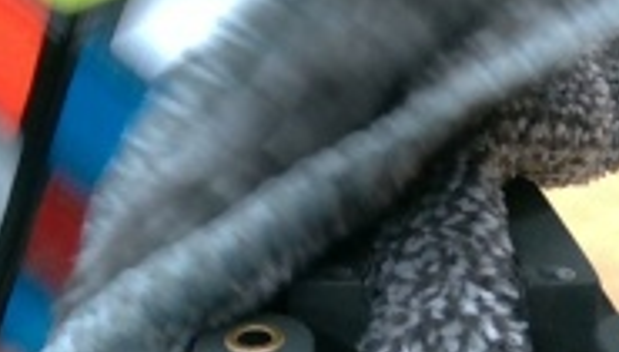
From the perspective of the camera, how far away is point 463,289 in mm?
73

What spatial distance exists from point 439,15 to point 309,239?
0.089 feet

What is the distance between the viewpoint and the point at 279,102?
74 millimetres

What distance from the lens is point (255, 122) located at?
0.07 metres

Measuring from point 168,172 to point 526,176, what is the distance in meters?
0.05

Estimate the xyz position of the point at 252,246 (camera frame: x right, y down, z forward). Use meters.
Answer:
(-0.006, 0.007, 0.074)

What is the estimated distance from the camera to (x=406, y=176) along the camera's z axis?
81mm

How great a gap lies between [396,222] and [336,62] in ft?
0.06

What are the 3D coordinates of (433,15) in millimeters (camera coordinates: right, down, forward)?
(13, -17, 75)

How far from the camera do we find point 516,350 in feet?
0.23

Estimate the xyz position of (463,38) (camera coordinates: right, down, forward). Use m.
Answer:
(0.017, -0.015, 0.077)

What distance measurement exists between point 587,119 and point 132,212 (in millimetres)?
54

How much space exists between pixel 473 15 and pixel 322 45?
0.02 meters

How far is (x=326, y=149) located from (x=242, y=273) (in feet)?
0.05

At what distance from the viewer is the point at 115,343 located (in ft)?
0.24

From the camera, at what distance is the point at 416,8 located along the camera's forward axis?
0.244ft

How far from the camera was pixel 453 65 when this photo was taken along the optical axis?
0.08 m

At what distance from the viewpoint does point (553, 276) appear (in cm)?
7.4
